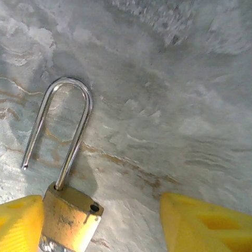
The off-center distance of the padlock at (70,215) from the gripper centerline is 0.6 in to the left.
